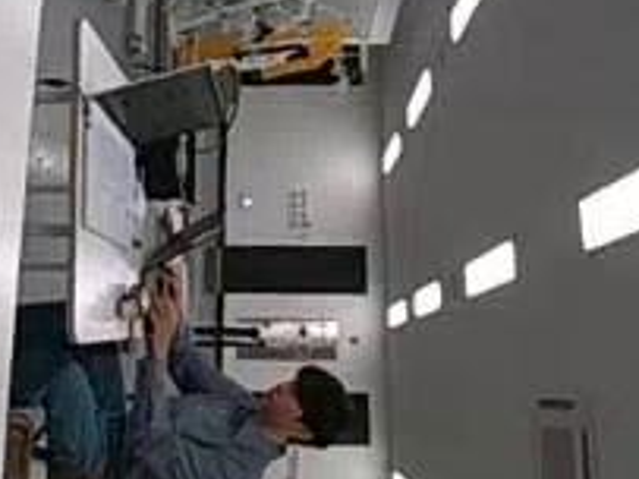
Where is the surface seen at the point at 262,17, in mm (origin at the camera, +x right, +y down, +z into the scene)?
(-445, -1707, 5217)

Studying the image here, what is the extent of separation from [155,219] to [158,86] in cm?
64.8

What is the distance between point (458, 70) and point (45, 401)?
527.4 cm

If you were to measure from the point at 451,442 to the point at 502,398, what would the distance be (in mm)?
1329

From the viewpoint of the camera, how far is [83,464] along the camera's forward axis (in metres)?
1.673

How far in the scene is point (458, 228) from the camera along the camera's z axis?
20.153ft

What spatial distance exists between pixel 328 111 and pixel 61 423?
272.78 inches

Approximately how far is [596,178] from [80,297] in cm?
320.9

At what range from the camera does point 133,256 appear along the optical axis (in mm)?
1565

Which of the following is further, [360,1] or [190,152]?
[360,1]

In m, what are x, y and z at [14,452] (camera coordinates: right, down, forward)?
(-0.703, 0.492, 1.497)

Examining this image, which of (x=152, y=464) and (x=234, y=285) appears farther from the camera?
(x=234, y=285)

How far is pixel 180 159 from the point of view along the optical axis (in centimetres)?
169.1

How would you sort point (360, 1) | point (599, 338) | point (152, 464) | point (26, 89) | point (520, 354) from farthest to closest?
point (360, 1) → point (520, 354) → point (599, 338) → point (152, 464) → point (26, 89)

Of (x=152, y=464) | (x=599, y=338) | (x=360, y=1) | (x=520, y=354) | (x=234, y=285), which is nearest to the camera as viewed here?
(x=152, y=464)

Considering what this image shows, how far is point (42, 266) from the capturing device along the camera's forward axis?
232.0 cm

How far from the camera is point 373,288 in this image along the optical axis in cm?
840.6

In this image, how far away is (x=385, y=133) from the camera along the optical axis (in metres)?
8.280

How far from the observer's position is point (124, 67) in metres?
4.333

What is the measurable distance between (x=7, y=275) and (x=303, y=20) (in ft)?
17.321

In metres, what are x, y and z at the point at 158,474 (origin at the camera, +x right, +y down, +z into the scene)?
(-0.416, 0.607, 1.732)

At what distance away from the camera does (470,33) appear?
584.1 centimetres

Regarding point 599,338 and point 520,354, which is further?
point 520,354
